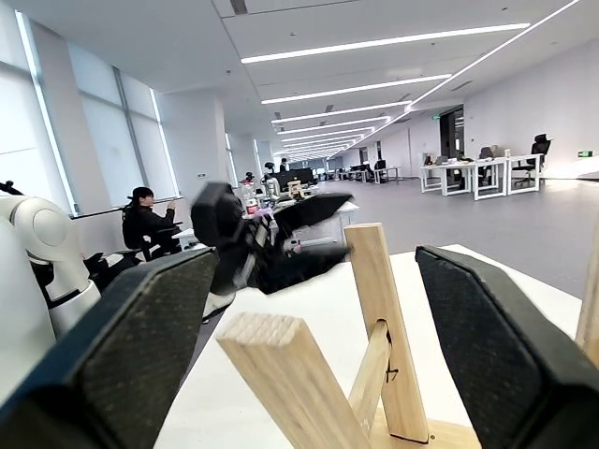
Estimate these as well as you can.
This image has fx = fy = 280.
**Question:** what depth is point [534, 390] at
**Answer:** The range from the camera to point [534, 390] is 5.6 centimetres.

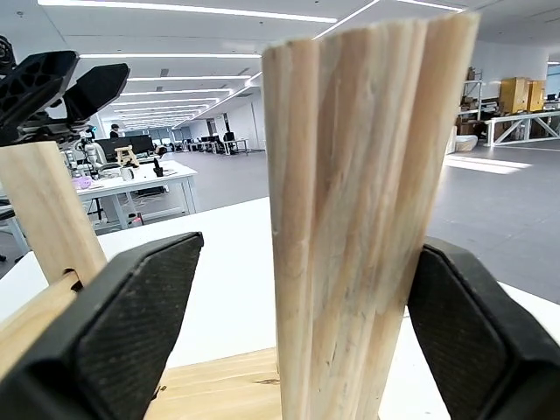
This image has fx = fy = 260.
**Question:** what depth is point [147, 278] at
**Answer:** The range from the camera to point [147, 278] is 6.8 centimetres.

